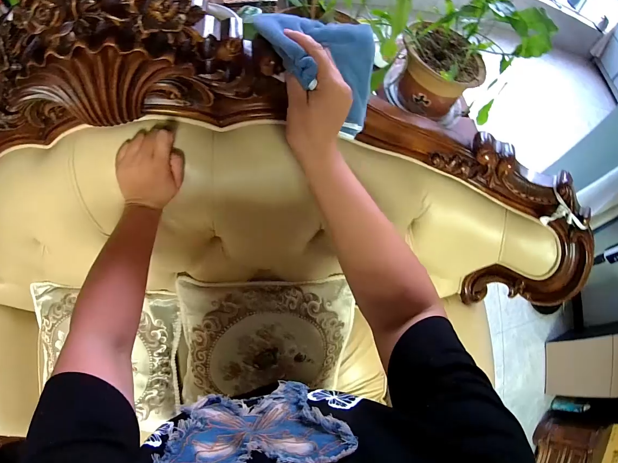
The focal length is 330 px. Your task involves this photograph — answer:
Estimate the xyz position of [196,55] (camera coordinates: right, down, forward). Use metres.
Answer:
(-0.123, -0.204, 0.329)

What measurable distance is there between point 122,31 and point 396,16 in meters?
0.295

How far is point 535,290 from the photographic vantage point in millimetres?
620

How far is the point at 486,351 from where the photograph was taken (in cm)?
73.8

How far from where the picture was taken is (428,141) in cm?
57.8

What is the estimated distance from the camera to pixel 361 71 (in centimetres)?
40.4

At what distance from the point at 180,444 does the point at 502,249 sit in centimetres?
67.0

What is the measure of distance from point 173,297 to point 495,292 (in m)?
1.564

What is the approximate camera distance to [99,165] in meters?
0.422

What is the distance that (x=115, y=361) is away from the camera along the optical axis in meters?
0.267

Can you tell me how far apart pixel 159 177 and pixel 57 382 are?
29.1cm

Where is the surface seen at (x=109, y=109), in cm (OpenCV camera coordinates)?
(-25.9, -16.1, 35.9)

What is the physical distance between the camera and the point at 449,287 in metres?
0.801

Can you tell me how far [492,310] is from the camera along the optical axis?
1533 millimetres

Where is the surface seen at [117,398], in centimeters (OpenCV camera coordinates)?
(-16.7, 16.2, 24.4)

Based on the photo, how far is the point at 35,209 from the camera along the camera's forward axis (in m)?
0.468

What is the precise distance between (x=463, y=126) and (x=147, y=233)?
0.824 meters

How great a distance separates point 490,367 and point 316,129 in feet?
2.555
